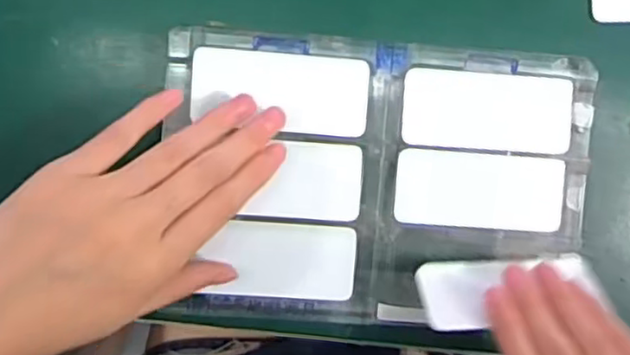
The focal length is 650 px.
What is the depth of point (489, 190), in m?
0.33
